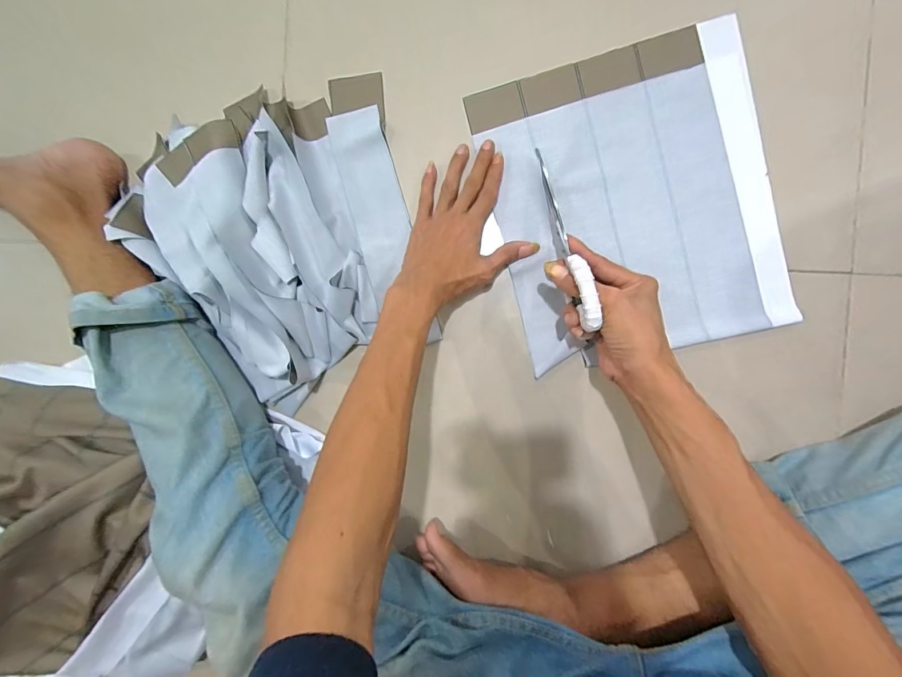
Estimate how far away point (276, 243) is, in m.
0.39
